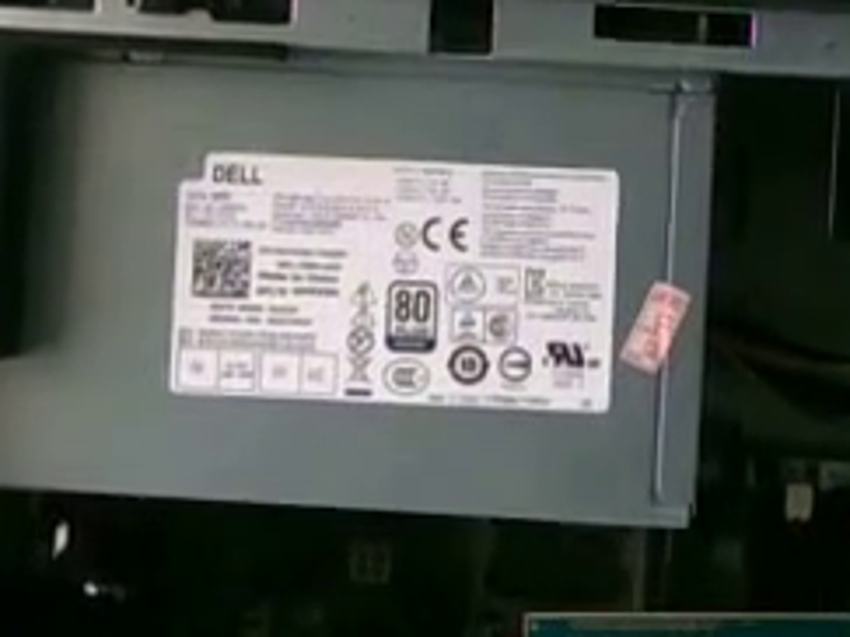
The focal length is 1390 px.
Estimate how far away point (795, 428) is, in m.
0.39
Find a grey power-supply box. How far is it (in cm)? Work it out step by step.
Location: (330, 281)
Endpoints: (28, 264), (705, 305)
Span in the image = √((705 - 28)² + (305 - 264)²) = 678 px
True span ≈ 12.0 cm
Depth = focal length · true span / span in the image = 1390 · 12.0 / 678 = 24.6 cm
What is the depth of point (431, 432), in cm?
24.4
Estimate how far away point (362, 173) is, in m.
0.24
